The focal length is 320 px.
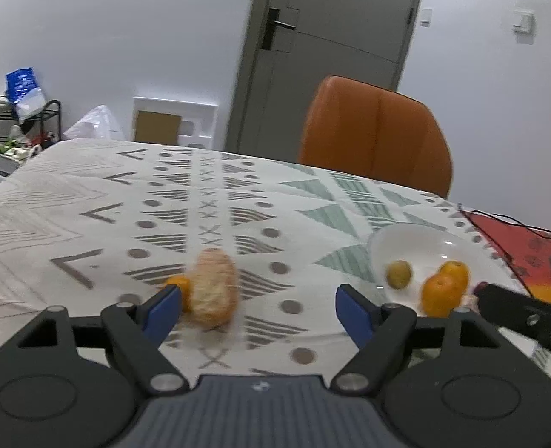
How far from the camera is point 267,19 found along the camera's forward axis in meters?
1.342

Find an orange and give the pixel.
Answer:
(181, 287)

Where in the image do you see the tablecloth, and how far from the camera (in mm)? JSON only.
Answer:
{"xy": [51, 203], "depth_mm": 275}

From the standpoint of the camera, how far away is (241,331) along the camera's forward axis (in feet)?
0.705

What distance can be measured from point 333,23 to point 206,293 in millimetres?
1637

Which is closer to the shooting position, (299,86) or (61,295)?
(61,295)

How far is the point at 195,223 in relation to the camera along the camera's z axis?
307 millimetres

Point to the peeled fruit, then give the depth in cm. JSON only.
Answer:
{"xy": [215, 290], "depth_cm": 21.4}

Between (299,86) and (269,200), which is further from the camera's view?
(299,86)

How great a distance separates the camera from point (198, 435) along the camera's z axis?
0.147ft

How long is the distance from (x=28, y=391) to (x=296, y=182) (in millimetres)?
427

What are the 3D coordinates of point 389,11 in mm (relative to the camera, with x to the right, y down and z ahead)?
(636, -1143, 1359)

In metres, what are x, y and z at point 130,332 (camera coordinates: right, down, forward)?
(-0.040, 0.030, 0.078)

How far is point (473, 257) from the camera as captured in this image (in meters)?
0.322

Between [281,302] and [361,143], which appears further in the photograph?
[361,143]

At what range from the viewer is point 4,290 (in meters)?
0.169

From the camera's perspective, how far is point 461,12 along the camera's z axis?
1012 mm

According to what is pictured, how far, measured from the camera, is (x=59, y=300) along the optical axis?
0.184m

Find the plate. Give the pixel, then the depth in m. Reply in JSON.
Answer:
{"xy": [412, 245], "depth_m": 0.324}

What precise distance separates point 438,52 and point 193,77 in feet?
4.062

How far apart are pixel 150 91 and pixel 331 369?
64.59 inches
